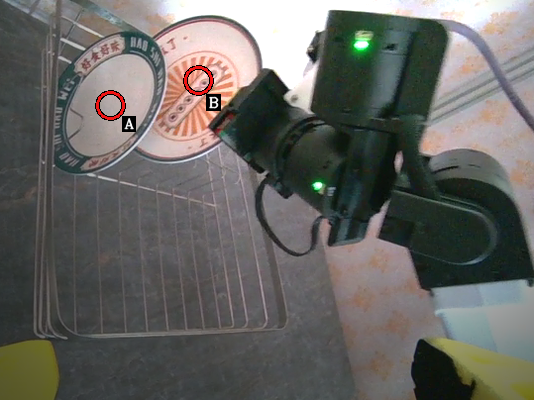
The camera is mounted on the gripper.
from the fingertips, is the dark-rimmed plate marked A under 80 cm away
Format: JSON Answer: {"answer": true}
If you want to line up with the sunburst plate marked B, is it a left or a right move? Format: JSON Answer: {"answer": "left"}
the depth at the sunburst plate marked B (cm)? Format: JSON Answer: {"answer_cm": 43.7}
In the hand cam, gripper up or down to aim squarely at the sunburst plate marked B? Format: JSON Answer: {"answer": "up"}
